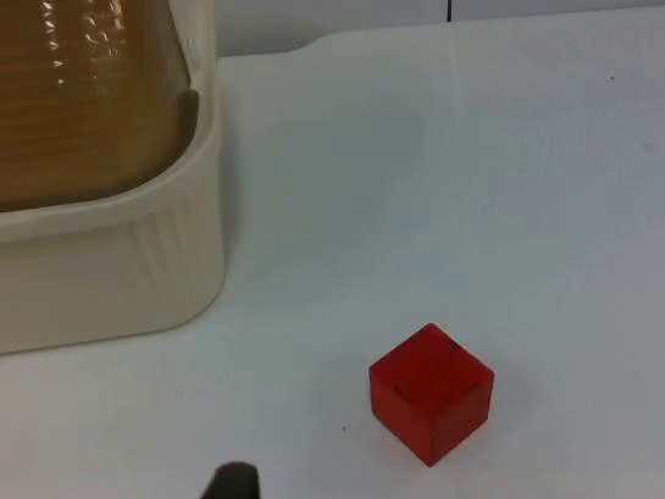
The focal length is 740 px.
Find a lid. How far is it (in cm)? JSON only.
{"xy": [23, 96], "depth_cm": 38.3}
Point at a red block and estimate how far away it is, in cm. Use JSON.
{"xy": [431, 392], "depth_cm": 40.0}
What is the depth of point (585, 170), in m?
0.57
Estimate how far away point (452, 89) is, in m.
0.65
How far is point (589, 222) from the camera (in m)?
0.53
